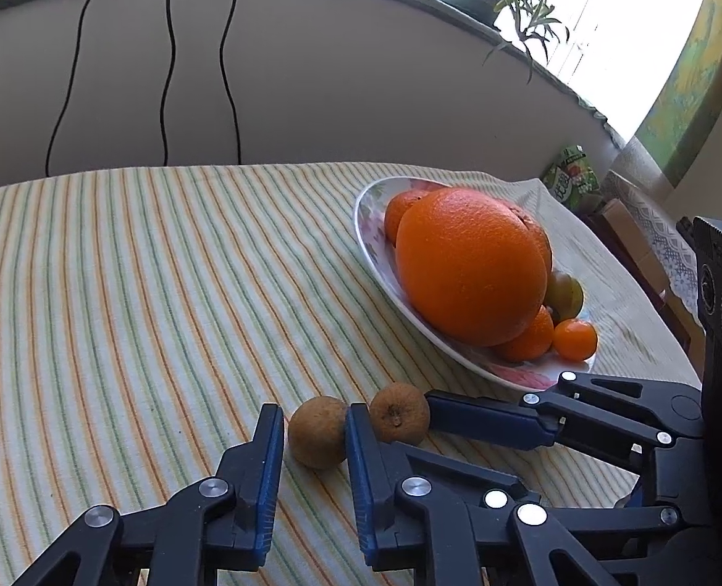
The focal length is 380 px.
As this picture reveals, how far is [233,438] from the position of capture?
127 millimetres

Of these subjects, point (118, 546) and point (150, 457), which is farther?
point (150, 457)

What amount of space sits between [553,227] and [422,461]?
408 mm

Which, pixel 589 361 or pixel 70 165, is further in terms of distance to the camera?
pixel 70 165

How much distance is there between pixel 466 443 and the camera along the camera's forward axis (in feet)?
0.533

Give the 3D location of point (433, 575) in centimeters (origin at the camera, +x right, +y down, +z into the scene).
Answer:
(1.5, 5.0, 5.4)

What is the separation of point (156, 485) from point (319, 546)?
0.060m

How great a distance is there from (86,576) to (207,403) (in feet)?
0.309

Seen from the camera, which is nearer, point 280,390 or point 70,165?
point 280,390

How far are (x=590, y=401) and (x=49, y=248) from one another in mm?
271

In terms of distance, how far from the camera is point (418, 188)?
26.6cm

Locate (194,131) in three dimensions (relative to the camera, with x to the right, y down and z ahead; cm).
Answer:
(-17.9, -18.3, 36.4)

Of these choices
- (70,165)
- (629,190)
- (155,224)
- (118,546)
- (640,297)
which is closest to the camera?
(118,546)

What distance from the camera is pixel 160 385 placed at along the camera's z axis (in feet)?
0.421

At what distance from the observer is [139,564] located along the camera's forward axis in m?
0.055

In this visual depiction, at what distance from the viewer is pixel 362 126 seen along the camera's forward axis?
1.635 ft

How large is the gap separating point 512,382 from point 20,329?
0.721 ft

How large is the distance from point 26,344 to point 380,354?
0.165 meters

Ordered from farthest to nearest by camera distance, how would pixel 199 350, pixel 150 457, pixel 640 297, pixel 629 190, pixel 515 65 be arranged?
pixel 629 190 → pixel 515 65 → pixel 640 297 → pixel 199 350 → pixel 150 457

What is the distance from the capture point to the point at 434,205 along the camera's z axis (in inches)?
6.26

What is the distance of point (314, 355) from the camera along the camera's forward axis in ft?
0.551

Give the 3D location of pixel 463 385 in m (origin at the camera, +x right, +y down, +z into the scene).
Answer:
(0.054, 0.047, 0.189)

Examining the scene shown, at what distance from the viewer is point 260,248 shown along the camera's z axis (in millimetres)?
205
